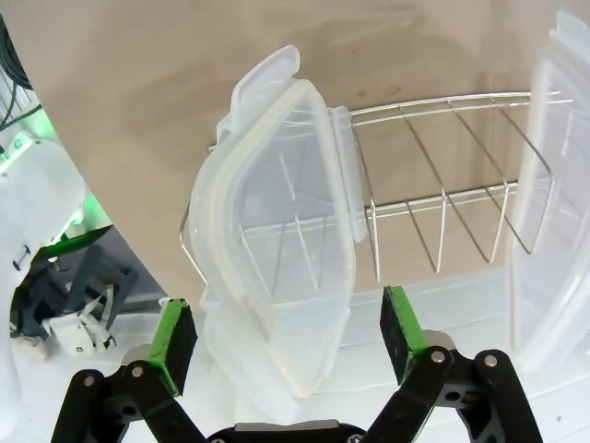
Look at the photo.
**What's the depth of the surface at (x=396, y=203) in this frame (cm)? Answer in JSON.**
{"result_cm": 28}

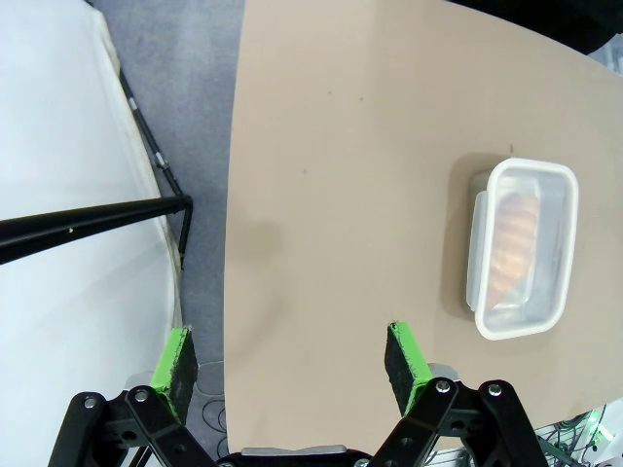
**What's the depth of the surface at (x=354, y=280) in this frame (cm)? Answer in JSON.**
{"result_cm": 38}

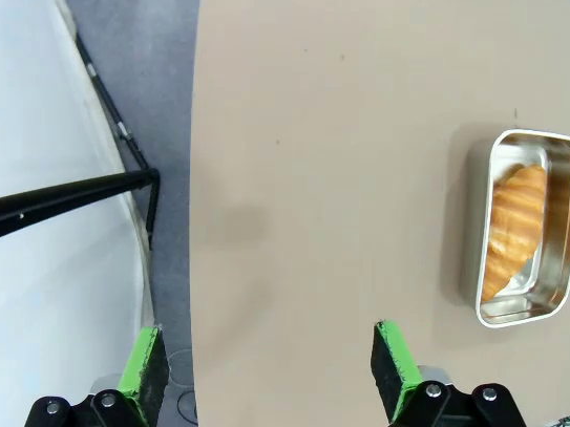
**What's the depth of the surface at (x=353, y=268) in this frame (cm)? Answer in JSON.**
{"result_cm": 36}

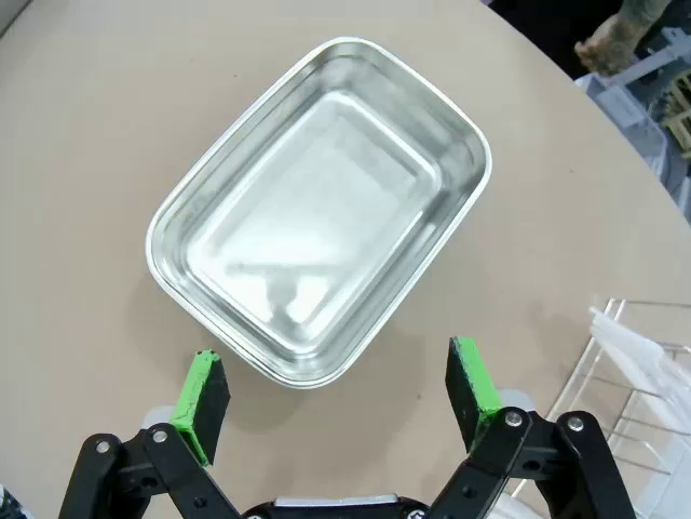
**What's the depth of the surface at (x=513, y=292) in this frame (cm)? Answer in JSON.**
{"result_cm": 28}

